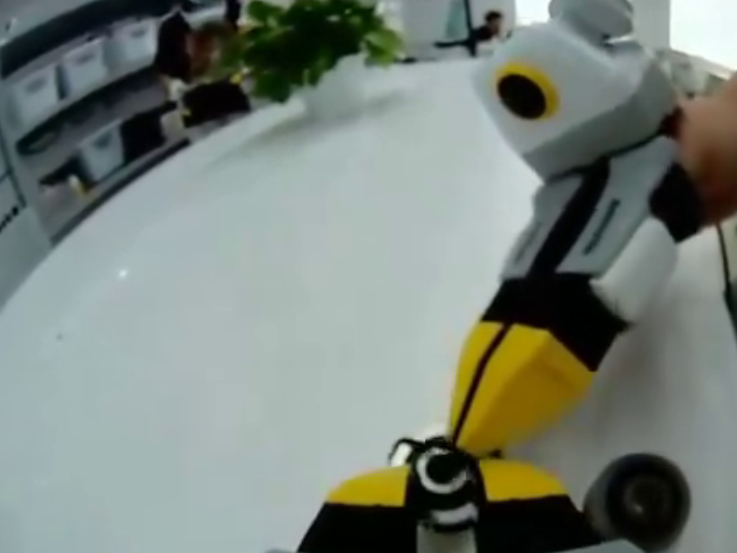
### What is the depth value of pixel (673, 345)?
around 141 mm

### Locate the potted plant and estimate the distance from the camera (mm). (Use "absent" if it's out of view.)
(315, 44), 572 mm

